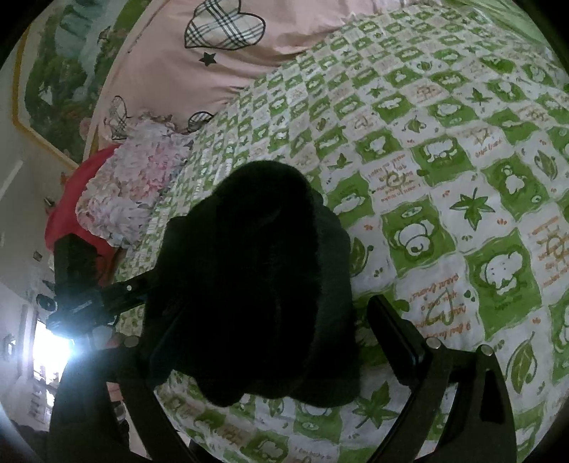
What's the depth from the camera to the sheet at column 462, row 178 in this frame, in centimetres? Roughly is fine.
Looks like 10 cm.
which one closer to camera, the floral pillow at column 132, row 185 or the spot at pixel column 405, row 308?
The spot at pixel column 405, row 308 sits closer.
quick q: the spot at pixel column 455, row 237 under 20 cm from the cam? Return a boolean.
True
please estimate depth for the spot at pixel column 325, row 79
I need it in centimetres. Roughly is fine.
It's 30 cm away.
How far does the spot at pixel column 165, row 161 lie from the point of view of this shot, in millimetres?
The spot at pixel column 165, row 161 sits about 549 mm away.
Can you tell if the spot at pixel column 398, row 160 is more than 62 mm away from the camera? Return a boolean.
True
